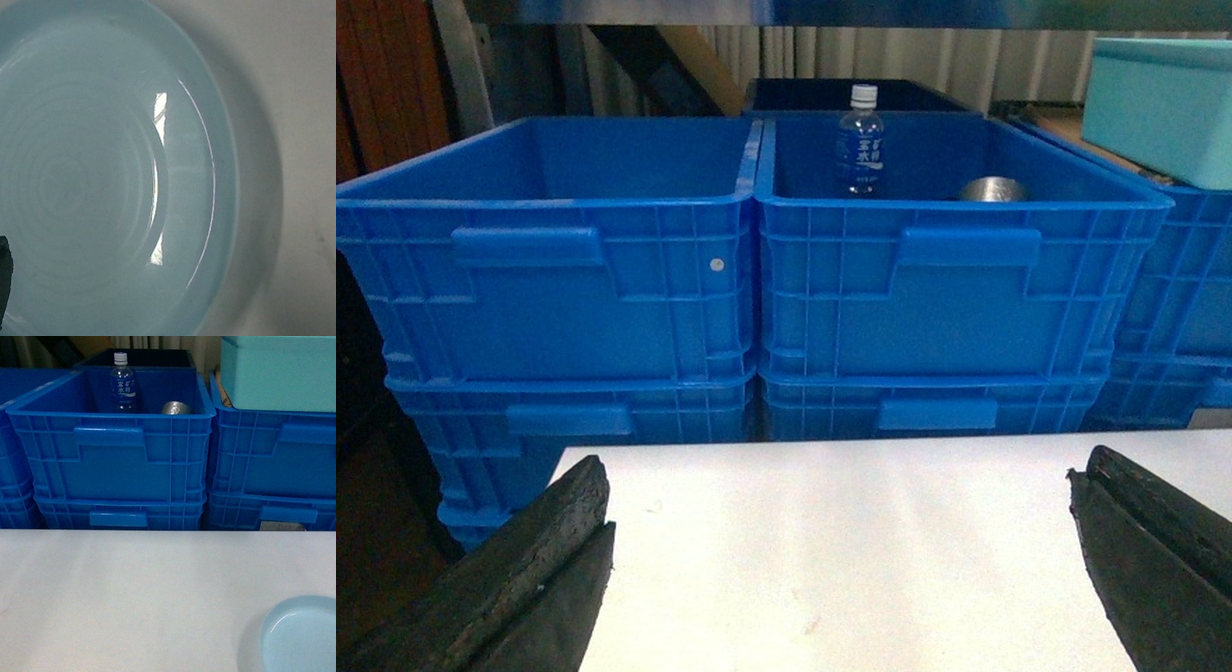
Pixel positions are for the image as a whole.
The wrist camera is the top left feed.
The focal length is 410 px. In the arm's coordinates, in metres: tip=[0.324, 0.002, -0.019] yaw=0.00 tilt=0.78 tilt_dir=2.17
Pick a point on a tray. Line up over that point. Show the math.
Tray: pixel (80, 184)
Going straight down, the gripper lands at: (244, 236)
Offset right in the picture ≈ -0.075 m
Offset up in the picture ≈ 0.020 m
Picture right, in the arm's axes = (cos(yaw), sin(yaw)) = (cos(0.00), sin(0.00)) = (1.000, 0.000)
Picture up, in the arm's axes = (-sin(yaw), cos(yaw)) = (0.000, 1.000)
Move = offset right × picture right + offset up × picture up = -0.075 × (1.000, 0.000) + 0.020 × (0.000, 1.000) = (-0.075, 0.020) m
New position = tip + move = (0.324, 0.002) + (-0.075, 0.020) = (0.249, 0.022) m
Length of the move = √((-0.075)² + 0.020²) = 0.078 m
Lined up already (within 0.02 m)? 0.078 ≥ 0.02, so no
